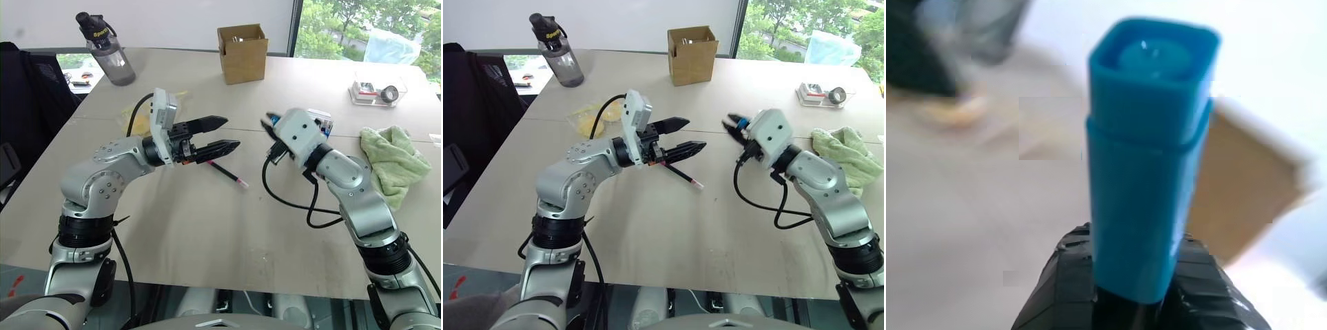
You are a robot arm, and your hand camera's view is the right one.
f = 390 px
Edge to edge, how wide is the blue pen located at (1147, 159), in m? Just about 0.015 meters.
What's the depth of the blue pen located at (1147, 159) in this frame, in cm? 5.2 centimeters.
